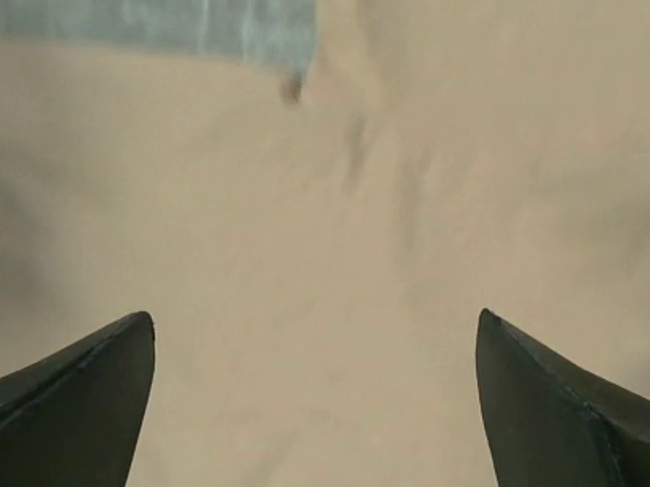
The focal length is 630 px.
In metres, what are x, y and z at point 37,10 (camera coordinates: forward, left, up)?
(0.469, 0.214, 0.173)

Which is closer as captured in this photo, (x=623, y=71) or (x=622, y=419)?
(x=622, y=419)

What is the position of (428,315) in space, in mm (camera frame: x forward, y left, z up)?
(321, -53, -37)

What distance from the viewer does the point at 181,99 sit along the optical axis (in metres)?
0.402

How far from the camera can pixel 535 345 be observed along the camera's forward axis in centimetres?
11.9

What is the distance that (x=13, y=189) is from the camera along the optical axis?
1.541 ft

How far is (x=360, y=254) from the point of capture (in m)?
0.340

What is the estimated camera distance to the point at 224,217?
0.382 meters

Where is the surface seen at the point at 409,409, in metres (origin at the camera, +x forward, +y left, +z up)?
(0.322, -0.044, -0.086)

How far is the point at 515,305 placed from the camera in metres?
0.302

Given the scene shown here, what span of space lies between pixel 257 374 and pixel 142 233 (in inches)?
4.83

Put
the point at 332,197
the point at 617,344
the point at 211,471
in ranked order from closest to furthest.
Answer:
1. the point at 617,344
2. the point at 332,197
3. the point at 211,471

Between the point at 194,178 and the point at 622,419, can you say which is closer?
the point at 622,419

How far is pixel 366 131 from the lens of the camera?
13.49 inches

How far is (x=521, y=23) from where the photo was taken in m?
0.309

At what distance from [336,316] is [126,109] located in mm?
206

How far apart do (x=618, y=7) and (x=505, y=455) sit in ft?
0.812

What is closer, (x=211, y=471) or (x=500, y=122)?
(x=500, y=122)

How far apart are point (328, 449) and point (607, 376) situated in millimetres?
149

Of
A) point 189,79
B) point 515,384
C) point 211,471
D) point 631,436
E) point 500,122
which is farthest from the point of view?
point 189,79

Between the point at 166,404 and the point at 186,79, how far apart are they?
0.677 feet

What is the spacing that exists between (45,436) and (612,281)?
0.842ft

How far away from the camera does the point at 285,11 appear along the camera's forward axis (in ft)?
1.216
